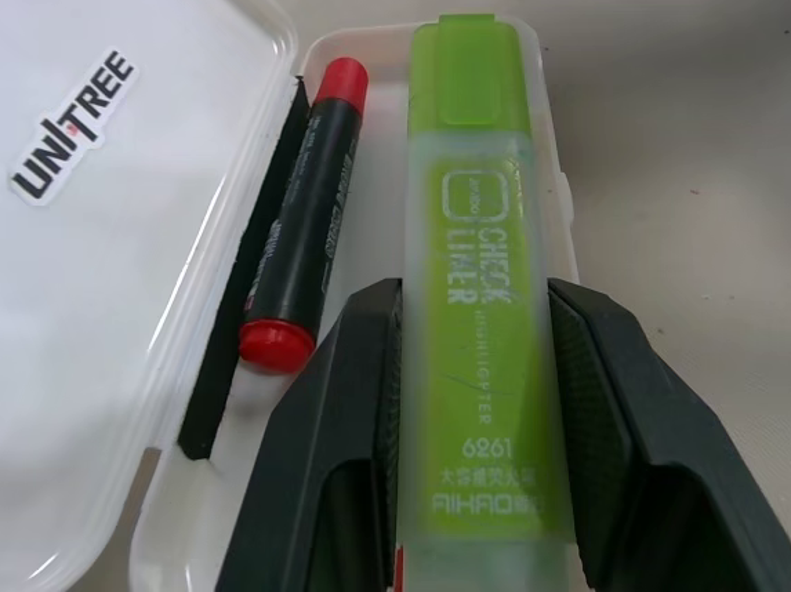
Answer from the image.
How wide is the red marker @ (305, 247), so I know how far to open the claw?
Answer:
0.6 inches
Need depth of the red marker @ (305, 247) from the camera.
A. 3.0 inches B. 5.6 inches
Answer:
B
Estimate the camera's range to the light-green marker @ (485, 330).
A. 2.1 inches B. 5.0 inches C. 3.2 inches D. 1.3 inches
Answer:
C
